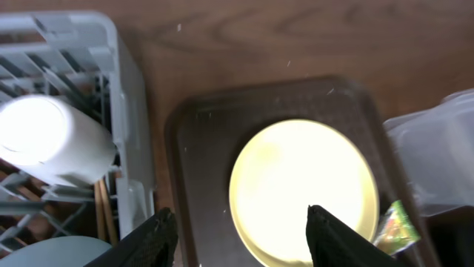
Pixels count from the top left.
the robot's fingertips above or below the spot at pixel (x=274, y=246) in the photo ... above
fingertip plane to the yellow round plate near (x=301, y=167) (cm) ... 19.0
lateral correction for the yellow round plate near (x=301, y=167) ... right
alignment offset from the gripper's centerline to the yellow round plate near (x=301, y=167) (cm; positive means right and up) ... (8.2, -10.5)
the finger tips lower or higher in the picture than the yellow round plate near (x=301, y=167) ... lower
